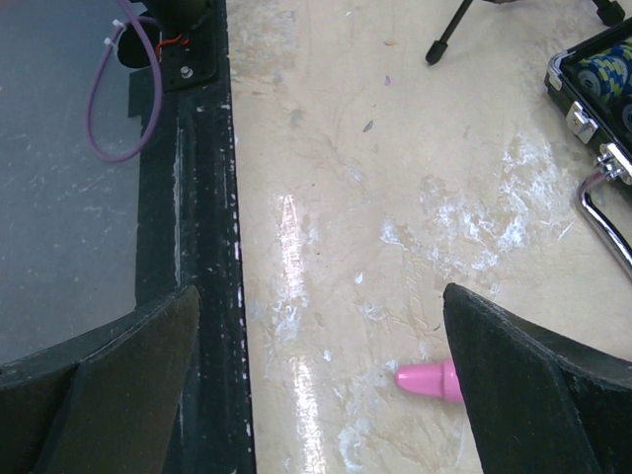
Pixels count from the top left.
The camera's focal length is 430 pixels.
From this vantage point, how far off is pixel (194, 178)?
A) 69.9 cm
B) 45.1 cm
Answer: B)
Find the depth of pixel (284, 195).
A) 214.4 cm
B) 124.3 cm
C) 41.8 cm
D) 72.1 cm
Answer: C)
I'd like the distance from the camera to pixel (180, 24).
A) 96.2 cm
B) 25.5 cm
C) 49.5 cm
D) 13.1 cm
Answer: C)
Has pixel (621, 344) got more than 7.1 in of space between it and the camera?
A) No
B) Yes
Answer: B)
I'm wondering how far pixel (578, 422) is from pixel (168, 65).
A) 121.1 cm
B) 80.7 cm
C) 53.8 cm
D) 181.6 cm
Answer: C)
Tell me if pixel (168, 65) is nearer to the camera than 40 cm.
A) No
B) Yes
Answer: A)
